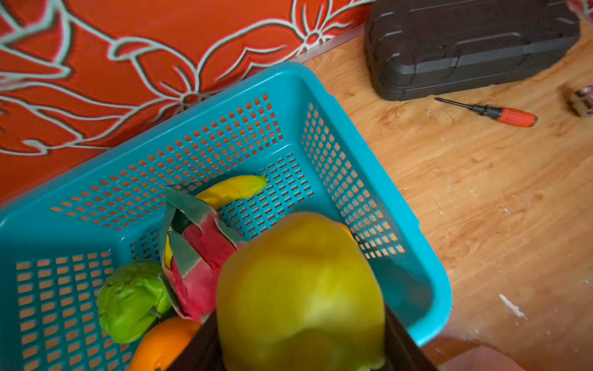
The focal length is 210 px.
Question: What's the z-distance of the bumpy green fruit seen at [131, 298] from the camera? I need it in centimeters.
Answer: 20.7 cm

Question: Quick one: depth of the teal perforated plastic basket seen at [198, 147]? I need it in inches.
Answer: 9.6 in

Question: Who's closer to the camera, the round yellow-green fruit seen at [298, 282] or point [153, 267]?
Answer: The round yellow-green fruit seen at [298, 282]

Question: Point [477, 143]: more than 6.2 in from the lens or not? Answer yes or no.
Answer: Yes

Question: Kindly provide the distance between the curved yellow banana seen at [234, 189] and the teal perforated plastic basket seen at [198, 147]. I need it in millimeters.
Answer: 63 mm

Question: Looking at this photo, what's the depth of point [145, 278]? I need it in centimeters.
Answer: 22.1 cm

